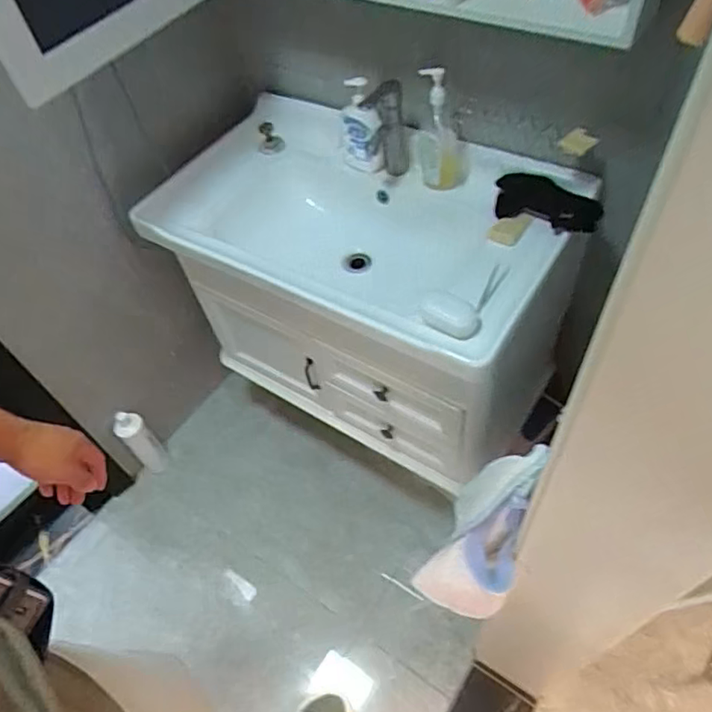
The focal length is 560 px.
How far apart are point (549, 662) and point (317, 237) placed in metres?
1.087

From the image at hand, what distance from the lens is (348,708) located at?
1.212m

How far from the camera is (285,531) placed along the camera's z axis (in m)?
1.531

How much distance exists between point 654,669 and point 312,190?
52.66 inches

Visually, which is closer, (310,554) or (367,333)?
(367,333)

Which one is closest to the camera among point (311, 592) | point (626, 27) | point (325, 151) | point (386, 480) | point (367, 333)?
point (626, 27)

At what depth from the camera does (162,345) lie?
1.656 metres

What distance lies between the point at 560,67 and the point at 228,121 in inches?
29.38

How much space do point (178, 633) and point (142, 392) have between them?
674 mm

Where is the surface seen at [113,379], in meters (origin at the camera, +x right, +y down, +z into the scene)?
(-0.716, 0.069, 1.657)

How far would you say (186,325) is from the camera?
164.8 cm

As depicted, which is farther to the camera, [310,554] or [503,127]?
[310,554]

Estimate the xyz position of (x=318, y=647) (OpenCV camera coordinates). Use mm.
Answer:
(-92, 714, 1374)

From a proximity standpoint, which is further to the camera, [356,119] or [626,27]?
[356,119]

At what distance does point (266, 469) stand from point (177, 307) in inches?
21.14

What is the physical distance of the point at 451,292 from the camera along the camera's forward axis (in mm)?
921

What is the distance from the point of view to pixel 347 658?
135.7cm

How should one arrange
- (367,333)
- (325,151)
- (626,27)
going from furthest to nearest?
(325,151) → (367,333) → (626,27)

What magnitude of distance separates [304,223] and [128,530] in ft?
3.325

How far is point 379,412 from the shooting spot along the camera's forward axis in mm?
1195

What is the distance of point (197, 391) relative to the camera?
68.20 inches

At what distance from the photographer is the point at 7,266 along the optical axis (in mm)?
1462

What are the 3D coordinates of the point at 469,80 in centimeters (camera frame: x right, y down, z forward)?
(19.3, -47.0, 95.6)
